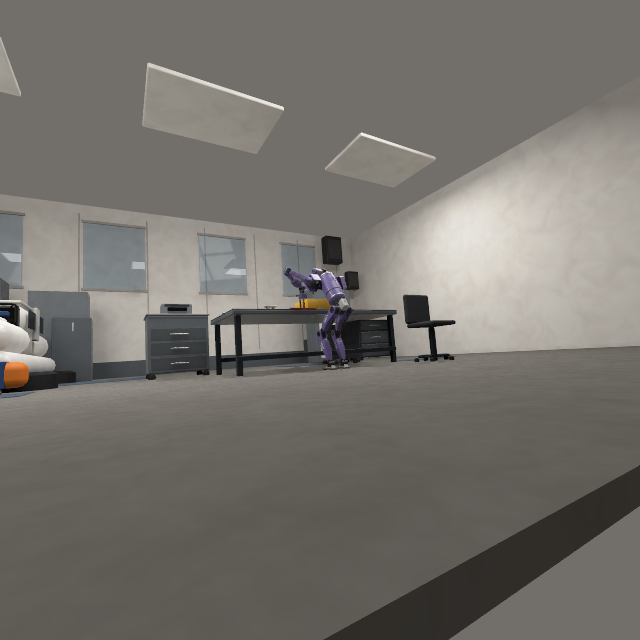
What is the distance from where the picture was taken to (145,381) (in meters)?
4.51

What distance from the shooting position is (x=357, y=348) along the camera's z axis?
5.21 metres

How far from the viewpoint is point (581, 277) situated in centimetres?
549.9

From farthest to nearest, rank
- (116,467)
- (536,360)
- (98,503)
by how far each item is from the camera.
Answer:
(536,360), (116,467), (98,503)

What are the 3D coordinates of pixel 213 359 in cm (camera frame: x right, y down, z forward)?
(-263.0, 97.5, 848.7)

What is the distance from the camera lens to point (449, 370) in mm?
2664

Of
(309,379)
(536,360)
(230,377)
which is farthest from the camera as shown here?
(230,377)

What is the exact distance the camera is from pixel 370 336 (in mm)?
5270

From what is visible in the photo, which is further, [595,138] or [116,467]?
[595,138]

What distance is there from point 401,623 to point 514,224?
24.301ft

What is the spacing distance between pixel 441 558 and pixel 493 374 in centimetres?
199.7

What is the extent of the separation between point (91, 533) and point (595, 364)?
2818 mm

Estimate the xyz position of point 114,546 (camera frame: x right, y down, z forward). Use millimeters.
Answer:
(-219, 241, 366)

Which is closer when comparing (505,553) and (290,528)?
(505,553)

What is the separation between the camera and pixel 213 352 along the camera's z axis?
8.51 meters

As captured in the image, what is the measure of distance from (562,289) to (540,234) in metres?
1.05

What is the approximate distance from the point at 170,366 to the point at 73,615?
16.912ft

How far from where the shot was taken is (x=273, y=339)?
9340 millimetres

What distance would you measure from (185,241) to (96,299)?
2379 millimetres

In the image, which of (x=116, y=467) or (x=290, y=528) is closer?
(x=290, y=528)

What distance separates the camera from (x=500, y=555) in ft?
1.06

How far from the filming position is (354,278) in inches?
405.93

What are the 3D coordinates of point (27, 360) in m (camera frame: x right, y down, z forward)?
(-3.739, 0.518, 4.394)
